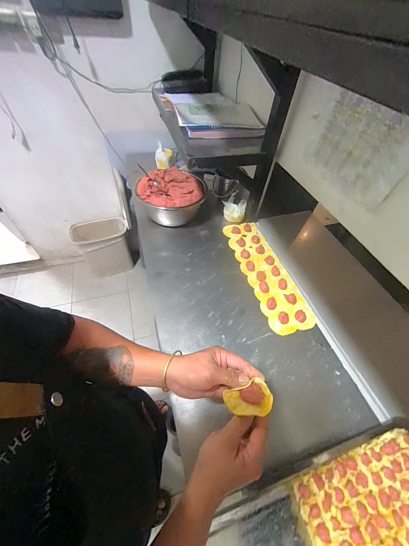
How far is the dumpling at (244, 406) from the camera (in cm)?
33.5
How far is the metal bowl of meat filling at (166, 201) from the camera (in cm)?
89.6
